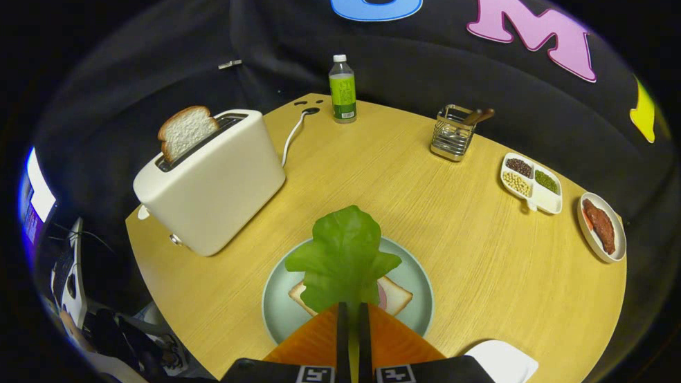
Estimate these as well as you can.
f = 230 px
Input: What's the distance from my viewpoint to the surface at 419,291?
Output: 22.9 cm.
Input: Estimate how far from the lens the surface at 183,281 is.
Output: 27.8 cm.
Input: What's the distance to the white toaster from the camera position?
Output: 26.3 cm.
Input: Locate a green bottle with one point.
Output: 342,90
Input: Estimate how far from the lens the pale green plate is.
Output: 23.7 cm.
